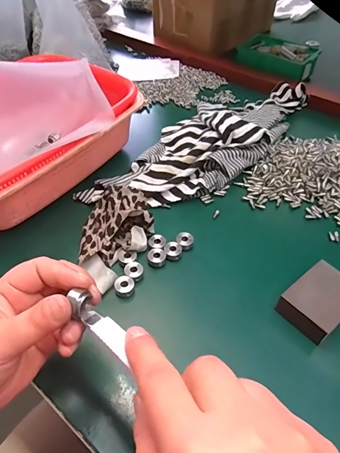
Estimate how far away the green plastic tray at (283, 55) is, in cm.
69.6
